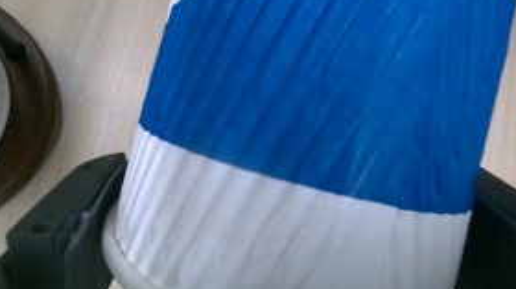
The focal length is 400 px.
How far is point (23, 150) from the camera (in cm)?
16.2
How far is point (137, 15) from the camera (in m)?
0.192
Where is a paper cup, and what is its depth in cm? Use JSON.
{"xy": [286, 223], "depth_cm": 5.9}
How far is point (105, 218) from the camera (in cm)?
7.8
